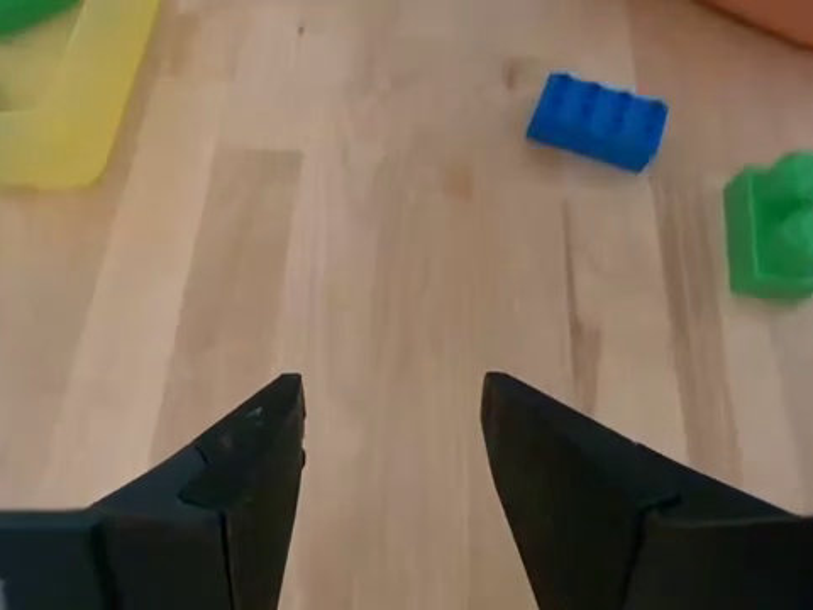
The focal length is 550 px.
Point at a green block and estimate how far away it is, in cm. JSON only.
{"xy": [786, 239], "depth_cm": 23.8}
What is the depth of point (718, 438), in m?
0.24
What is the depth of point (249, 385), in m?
0.25
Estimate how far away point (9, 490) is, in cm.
23.8
